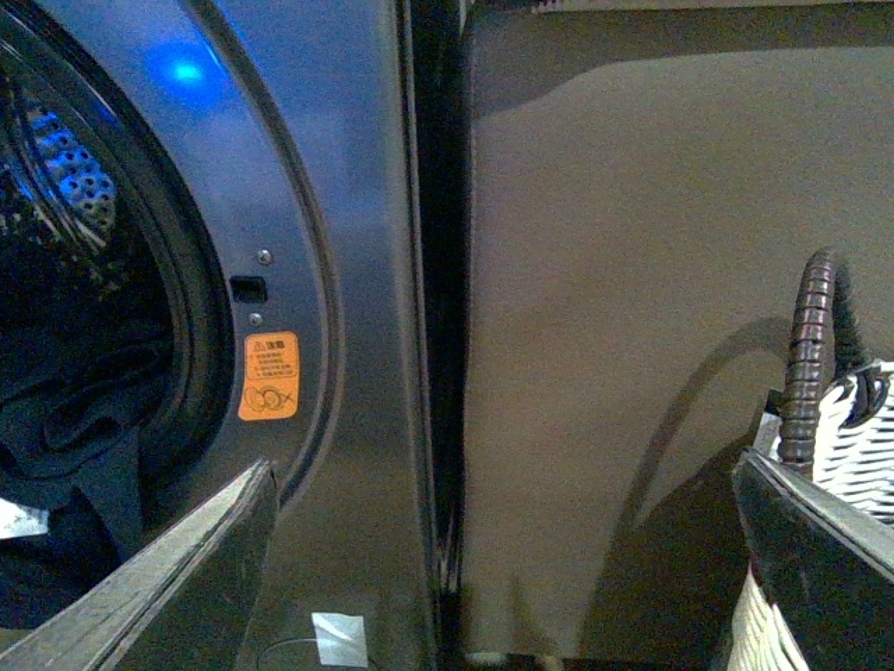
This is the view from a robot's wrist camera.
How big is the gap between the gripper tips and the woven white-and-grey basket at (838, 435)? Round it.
About 28 cm.
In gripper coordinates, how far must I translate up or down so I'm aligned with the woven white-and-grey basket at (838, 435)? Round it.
12 cm down.
